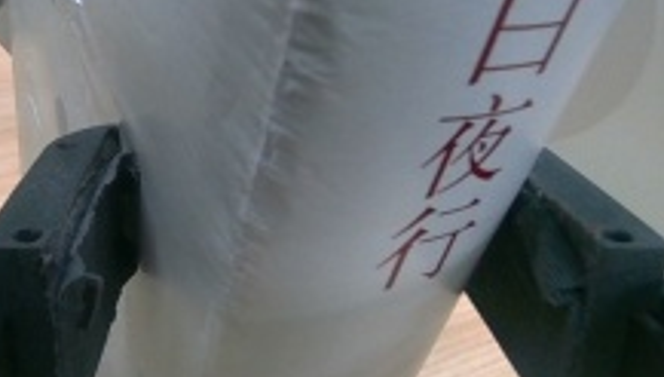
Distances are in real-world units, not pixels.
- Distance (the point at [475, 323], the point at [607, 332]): 193 mm
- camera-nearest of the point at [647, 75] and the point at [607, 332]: The point at [607, 332]
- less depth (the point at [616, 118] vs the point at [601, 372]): The point at [601, 372]
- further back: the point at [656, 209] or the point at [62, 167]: The point at [656, 209]
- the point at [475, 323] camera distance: 269 mm
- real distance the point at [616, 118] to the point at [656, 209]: 43 mm
